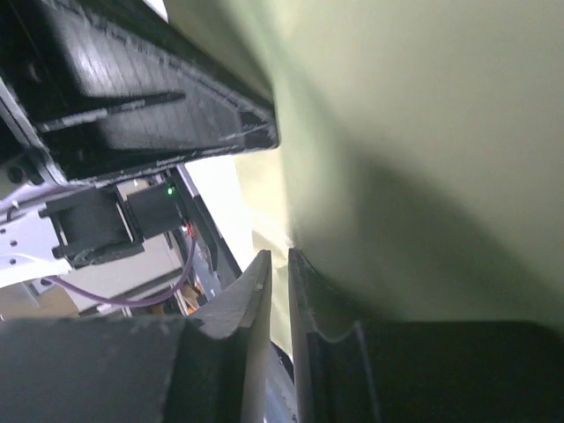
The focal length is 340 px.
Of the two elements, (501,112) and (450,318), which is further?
(450,318)

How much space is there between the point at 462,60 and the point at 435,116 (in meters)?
0.011

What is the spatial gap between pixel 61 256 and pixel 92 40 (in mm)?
312

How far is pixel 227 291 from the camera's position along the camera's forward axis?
3.83 inches

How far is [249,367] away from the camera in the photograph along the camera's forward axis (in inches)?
2.71

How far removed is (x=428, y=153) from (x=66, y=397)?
0.232 ft

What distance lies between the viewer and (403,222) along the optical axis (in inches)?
3.39

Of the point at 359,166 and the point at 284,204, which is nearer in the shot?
the point at 359,166

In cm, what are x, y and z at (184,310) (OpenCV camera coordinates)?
(-73.4, 70.4, 255.9)

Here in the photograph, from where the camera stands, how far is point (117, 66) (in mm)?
113

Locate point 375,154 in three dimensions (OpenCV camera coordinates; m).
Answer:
(0.023, -0.015, 0.086)

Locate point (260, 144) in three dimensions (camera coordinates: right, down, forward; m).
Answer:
(-0.008, -0.026, 0.127)

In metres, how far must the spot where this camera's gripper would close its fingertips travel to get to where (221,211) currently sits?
0.149

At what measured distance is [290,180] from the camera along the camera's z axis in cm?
13.2

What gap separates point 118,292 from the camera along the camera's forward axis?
2431mm

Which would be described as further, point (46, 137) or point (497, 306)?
point (46, 137)

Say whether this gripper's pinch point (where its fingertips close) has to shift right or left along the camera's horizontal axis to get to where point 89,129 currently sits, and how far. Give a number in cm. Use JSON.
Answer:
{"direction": "left", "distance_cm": 7.3}

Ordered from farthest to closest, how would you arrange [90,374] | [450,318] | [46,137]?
[46,137], [450,318], [90,374]

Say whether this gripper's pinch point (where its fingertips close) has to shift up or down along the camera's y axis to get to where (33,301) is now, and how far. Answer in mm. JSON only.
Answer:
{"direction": "down", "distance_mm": 184}

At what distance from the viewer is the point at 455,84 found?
60 millimetres

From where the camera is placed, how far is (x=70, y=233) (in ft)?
1.184

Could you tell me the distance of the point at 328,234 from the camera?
121 mm

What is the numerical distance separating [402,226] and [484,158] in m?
0.030

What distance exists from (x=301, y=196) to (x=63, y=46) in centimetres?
9.4

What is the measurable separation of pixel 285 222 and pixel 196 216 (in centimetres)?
27.8

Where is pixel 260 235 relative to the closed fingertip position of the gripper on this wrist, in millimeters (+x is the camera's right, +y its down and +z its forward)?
(-11, -7, 37)

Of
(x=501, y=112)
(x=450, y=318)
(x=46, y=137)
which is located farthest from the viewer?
(x=46, y=137)
